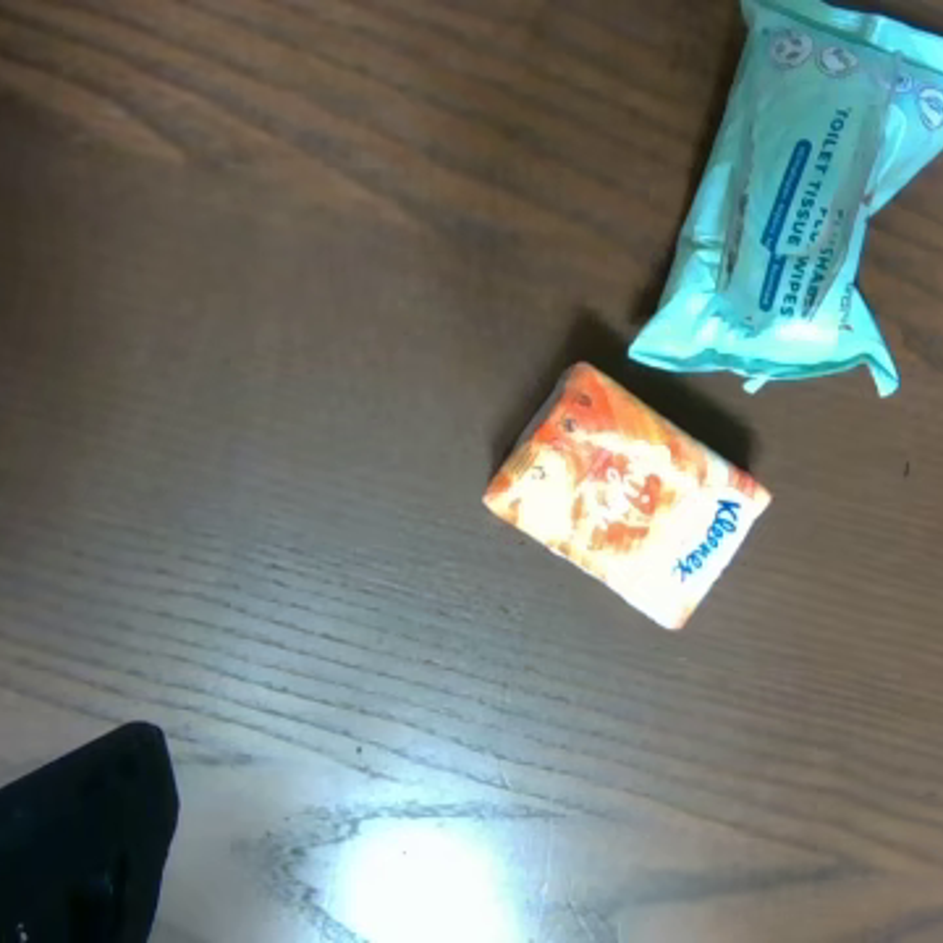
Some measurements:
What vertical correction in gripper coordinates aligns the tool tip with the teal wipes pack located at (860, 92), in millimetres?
64 millimetres up
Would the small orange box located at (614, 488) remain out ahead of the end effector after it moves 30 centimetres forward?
no
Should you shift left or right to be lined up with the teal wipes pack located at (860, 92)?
right
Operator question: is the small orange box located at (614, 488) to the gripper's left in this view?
no
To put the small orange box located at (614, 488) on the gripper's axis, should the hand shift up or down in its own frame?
down
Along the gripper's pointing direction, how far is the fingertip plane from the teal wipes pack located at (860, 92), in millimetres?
195 millimetres
